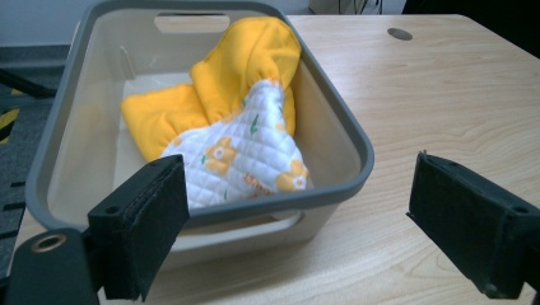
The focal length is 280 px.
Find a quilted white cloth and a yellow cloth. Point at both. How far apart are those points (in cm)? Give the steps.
Quilted white cloth: pixel (242, 155), depth: about 19.7 cm
Yellow cloth: pixel (255, 54), depth: about 21.7 cm
Gap in the image plane: about 8.0 cm
Depth gap = 21.7 - 19.7 = 2.0 cm
Total distance = sqrt(gap in the image plane^2 + depth gap^2) = sqrt(8.0^2 + 2.0^2) = 8.2 cm
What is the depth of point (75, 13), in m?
1.201
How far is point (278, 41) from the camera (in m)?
0.236
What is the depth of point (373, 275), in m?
0.214
